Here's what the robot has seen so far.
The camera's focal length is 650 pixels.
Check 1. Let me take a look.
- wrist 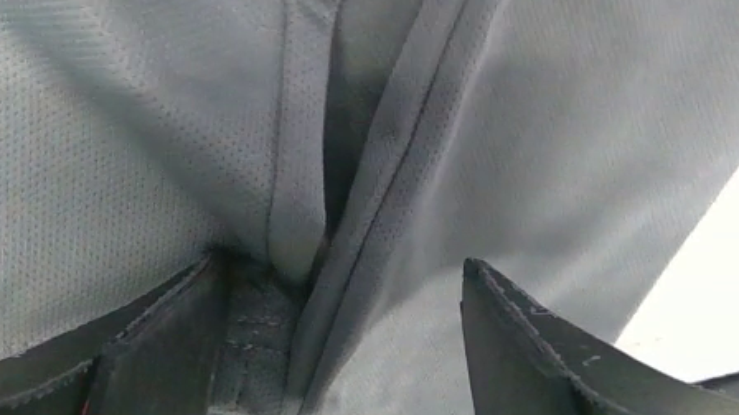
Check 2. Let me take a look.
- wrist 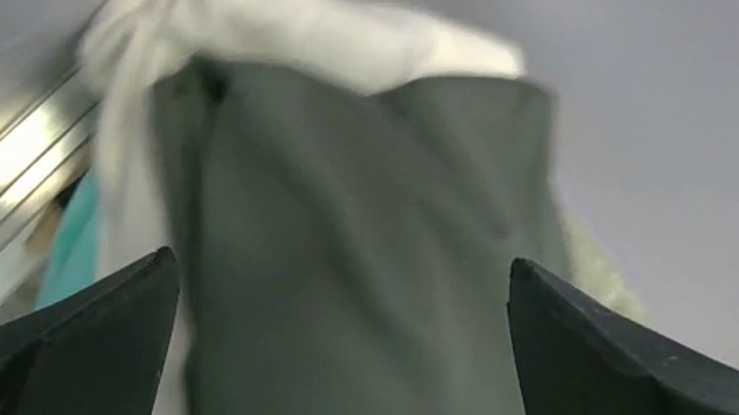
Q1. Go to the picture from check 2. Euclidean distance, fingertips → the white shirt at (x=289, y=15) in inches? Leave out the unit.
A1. 5.1

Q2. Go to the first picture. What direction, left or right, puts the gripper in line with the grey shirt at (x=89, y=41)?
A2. left

